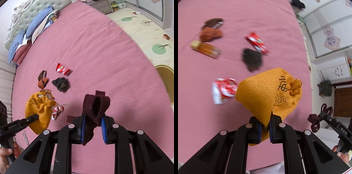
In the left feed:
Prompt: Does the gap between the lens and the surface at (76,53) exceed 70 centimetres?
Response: No

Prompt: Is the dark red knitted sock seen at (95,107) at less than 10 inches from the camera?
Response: Yes

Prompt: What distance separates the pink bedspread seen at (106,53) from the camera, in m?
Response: 0.308 metres

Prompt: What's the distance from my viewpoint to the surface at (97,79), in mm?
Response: 298 millimetres

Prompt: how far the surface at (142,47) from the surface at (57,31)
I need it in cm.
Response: 91.4 centimetres

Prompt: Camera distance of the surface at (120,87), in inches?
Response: 9.8 inches

